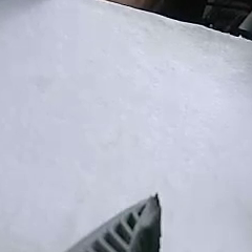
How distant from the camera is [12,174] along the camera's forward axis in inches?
12.69

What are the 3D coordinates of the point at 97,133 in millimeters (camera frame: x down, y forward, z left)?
(6, 356, 21)

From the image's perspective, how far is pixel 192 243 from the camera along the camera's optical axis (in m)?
0.286

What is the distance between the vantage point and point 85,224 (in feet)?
0.966

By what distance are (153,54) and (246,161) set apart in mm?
151

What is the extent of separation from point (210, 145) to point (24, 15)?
0.776 feet

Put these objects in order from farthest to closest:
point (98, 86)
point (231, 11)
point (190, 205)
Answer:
point (231, 11) > point (98, 86) > point (190, 205)

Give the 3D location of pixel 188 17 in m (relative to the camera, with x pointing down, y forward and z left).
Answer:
(-0.431, 1.845, -0.245)

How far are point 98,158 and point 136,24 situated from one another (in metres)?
0.192

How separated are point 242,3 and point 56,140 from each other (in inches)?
67.53

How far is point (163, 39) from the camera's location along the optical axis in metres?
0.462

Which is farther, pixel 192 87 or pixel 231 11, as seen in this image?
pixel 231 11

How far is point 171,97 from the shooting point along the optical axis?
15.55 inches

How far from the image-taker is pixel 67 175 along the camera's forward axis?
324 mm

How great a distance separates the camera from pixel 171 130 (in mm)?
362

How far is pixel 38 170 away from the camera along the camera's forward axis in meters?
0.326

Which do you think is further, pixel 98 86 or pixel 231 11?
pixel 231 11

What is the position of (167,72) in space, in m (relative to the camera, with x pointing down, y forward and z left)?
(-0.048, 0.422, -0.037)

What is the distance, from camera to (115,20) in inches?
19.00

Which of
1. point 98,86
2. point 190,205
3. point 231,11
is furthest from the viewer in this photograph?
point 231,11

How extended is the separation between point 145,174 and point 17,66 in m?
0.157

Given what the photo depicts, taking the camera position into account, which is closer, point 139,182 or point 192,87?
point 139,182

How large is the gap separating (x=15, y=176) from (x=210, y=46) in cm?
23.4
